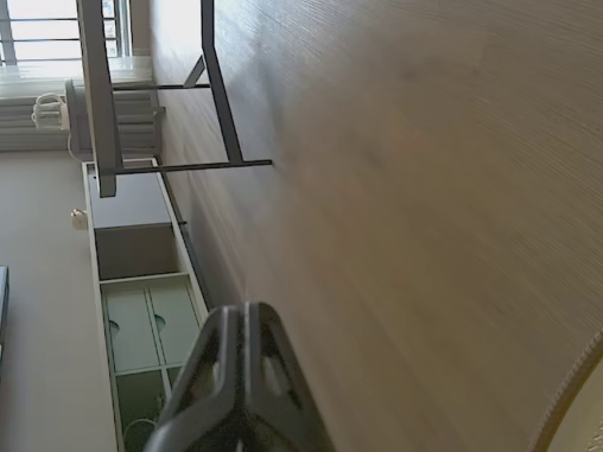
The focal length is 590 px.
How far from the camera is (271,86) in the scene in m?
1.504

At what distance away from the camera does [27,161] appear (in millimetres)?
3260

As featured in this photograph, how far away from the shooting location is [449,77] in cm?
80.8

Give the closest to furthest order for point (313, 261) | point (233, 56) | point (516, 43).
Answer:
point (516, 43) → point (313, 261) → point (233, 56)

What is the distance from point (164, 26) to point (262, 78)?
1.660 m

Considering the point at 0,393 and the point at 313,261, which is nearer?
the point at 313,261

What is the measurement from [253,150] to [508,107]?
1073 millimetres

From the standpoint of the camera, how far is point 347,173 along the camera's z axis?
1138mm

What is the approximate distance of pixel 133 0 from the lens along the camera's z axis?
328.5 cm

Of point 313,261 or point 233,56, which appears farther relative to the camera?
point 233,56

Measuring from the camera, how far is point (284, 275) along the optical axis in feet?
5.120

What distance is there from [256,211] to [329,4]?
29.35 inches

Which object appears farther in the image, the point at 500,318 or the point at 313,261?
the point at 313,261

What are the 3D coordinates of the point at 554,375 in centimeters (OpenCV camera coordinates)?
(27.8, 16.6, 67.8)

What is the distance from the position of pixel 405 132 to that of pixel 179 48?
1.970m

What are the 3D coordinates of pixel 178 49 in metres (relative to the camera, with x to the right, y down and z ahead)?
(-0.562, -0.811, 2.637)

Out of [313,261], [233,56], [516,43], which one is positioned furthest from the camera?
[233,56]

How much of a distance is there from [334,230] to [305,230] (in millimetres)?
160

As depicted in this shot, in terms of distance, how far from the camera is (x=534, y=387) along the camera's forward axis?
71.1 cm

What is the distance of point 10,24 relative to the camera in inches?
128.20

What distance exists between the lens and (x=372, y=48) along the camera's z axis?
998mm

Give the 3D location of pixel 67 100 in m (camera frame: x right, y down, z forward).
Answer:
(-1.248, -0.672, 3.007)

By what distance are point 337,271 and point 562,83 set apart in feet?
2.177
